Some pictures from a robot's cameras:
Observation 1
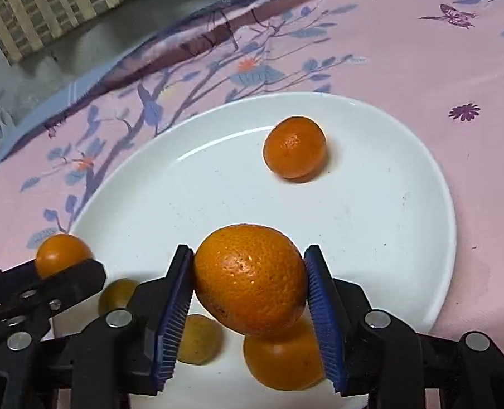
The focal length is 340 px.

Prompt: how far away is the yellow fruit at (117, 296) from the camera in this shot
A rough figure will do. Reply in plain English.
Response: 18cm from the camera.

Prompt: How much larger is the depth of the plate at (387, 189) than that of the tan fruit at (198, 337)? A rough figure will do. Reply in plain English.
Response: 4cm behind.

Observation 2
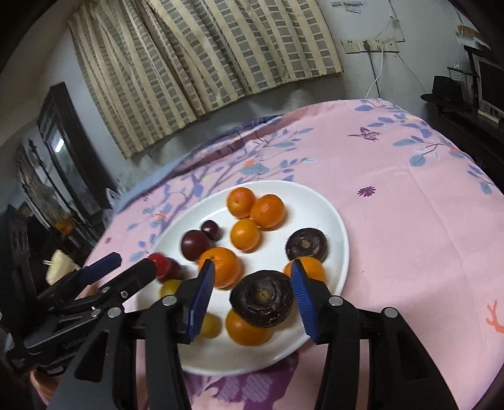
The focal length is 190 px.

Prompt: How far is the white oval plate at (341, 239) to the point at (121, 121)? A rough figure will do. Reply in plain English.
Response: That's roughly 133cm.

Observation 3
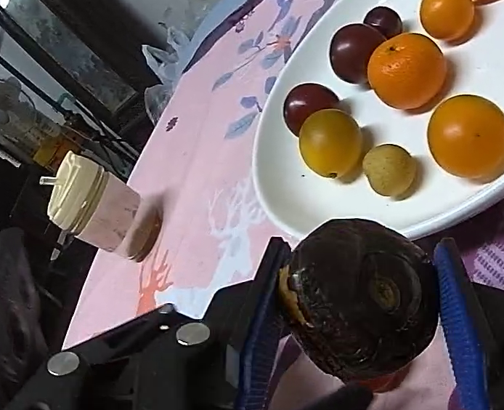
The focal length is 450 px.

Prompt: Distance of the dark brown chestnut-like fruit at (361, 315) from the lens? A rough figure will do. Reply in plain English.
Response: Roughly 10cm.

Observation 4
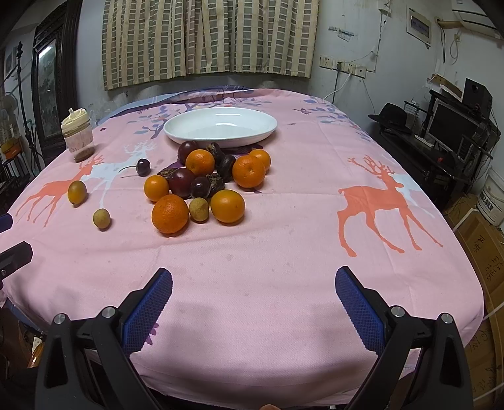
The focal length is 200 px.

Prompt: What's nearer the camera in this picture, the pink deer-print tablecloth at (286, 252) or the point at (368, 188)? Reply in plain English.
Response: The pink deer-print tablecloth at (286, 252) sits closer.

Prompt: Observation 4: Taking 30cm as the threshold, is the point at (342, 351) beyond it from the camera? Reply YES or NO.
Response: NO

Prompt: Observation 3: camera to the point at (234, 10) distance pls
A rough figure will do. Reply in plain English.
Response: Maybe 64cm.

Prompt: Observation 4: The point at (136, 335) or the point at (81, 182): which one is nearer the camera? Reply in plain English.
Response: I'd say the point at (136, 335).

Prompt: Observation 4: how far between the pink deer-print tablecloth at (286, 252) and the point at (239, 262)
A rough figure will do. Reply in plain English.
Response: It's about 5cm.

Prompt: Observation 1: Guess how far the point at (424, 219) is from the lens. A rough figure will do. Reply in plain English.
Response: Its depth is about 17cm.

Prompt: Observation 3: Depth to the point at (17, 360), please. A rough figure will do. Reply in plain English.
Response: About 13cm from the camera.

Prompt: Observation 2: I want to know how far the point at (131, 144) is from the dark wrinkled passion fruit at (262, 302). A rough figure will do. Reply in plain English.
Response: Looks like 136cm.

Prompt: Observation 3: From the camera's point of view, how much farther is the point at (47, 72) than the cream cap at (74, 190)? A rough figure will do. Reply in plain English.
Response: 148cm farther.

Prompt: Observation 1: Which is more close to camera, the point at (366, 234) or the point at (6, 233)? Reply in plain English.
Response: Looks like the point at (366, 234).

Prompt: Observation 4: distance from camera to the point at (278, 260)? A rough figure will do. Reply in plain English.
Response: Roughly 19cm from the viewpoint.

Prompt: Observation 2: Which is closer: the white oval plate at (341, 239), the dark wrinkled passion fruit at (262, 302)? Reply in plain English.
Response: The dark wrinkled passion fruit.

